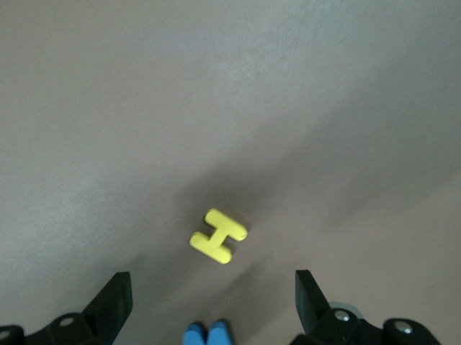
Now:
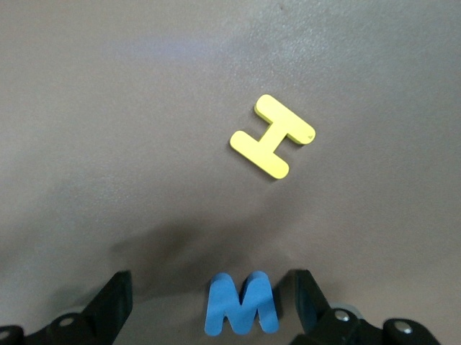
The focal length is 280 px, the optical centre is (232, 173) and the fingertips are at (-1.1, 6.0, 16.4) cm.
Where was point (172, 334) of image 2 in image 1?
out of view
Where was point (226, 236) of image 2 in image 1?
[191, 298]
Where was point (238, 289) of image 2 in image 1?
[203, 334]
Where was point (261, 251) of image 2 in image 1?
[218, 308]
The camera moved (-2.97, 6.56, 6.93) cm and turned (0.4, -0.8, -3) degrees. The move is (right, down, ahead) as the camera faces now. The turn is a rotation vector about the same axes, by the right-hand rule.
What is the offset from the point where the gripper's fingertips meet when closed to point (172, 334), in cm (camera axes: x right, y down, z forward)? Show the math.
In image 1: out of view, so can't triangulate
Estimated depth: about 15.3 cm
Right of the camera = (x - centre x) * depth / focal length = (172 - 232) * 15.3 / 280 = -3.3 cm
Down from the camera = (y - centre y) * depth / focal length = (334 - 173) * 15.3 / 280 = 8.8 cm
From the fingertips = (right, down, depth) - fingertips = (-3.3, 8.8, 15.3) - (-1.1, 6.0, 16.4) = (-2.2, 2.8, -1.1) cm
Would the fingertips close on that exact spot? no
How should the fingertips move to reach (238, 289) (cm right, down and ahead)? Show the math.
In image 1: (203, 334)
Lens distortion: small
Corrected for the turn = (203, 334) rotated by (-0.4, 0.8, 3) degrees = (198, 335)
Shift in y = 335 - 289 = 46 px
Pixels from centre = 335 - 173 = 162 px
Depth = (focal length * move down - pixels from centre * move ahead) / shift = (280 * 6.56 - 162 * 6.93) / 46 = (1836.8 - 1122.66) / 46 = 714.14 / 46 = 15.5 cm
Right of the camera = (x - centre x) * depth / focal length = (238 - 232) * 15.5 / 280 = 0.3 cm
Down from the camera = (y - centre y) * depth / focal length = (289 - 173) * 15.5 / 280 = 6.4 cm
From the fingertips = (right, down, depth) - fingertips = (0.3, 6.4, 15.5) - (-1.1, 6.0, 16.4) = (1.4, 0.4, -0.9) cm
Would the fingertips close on that exact spot? yes
